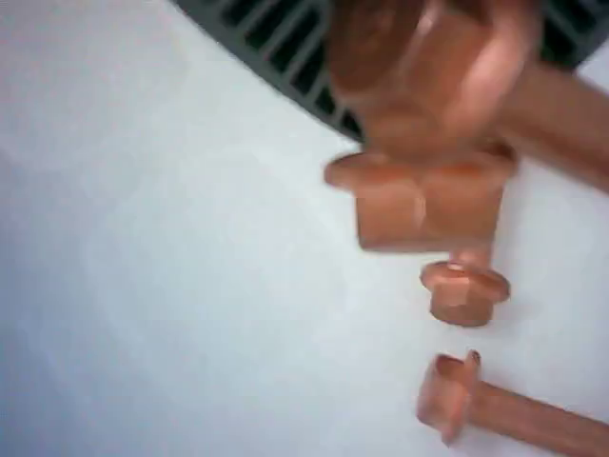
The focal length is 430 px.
From the camera, how far is pixel x=108, y=62 in mm?
Answer:
Around 225 mm
Compute the depth of pixel x=85, y=289 in camera coordinates. (Unit: mm)
Answer:
Around 278 mm
depth of pixel x=90, y=87
(Unit: mm)
Answer:
Around 231 mm
